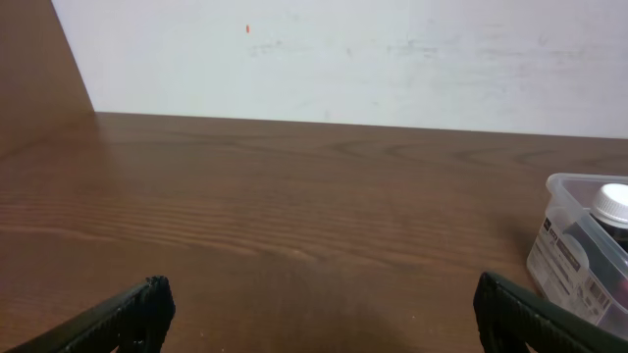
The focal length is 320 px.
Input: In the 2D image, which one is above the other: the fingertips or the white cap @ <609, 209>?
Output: The white cap @ <609, 209>.
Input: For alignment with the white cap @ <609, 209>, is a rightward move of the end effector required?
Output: Yes.
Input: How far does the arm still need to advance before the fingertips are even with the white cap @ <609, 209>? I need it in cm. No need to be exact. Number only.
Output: 12
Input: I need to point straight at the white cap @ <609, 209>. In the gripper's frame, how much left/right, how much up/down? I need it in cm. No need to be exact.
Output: right 21, down 5
